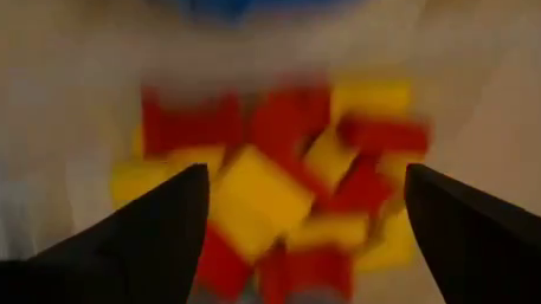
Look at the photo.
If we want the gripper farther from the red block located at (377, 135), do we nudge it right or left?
Left
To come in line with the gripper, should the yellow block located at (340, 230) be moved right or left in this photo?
Left
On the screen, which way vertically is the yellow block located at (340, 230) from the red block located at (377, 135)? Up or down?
Down
